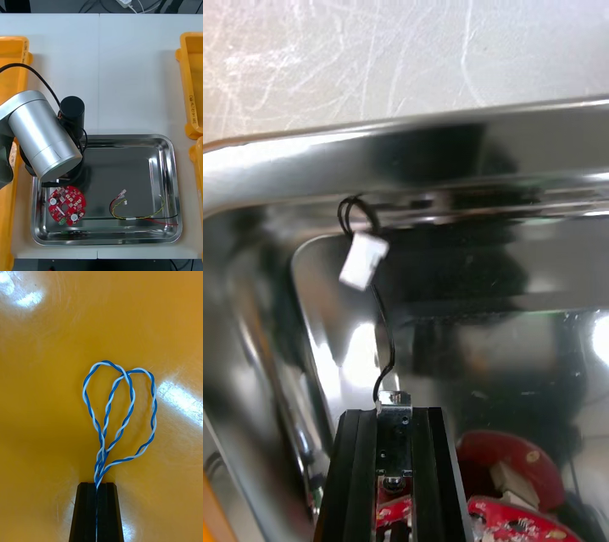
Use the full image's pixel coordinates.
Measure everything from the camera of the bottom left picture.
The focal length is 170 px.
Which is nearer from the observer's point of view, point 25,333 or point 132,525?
point 25,333

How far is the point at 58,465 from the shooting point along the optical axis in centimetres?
9.9

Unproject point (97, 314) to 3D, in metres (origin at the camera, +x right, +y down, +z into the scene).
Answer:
(0.000, -0.044, 0.080)

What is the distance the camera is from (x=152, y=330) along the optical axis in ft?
0.270

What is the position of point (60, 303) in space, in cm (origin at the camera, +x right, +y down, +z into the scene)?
(-1.8, -4.9, 7.8)

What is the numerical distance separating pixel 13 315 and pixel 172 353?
8.0cm

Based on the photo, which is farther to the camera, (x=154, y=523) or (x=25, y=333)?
(x=154, y=523)

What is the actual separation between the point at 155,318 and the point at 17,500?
132 mm

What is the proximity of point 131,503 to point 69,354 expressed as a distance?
0.098 m

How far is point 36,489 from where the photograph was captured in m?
0.103

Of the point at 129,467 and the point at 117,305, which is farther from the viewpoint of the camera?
the point at 129,467

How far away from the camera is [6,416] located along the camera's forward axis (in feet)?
0.298

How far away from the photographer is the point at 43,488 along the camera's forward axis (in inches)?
4.04

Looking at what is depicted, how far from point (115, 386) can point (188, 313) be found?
5.0 cm

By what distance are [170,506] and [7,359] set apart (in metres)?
0.131

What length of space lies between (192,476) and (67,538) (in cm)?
9.3

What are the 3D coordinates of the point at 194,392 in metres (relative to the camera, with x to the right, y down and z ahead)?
(0.052, -0.008, 0.090)

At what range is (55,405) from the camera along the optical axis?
9.0 centimetres

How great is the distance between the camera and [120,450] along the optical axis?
97 mm

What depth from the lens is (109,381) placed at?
3.45 inches

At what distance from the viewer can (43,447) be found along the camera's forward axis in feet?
0.315
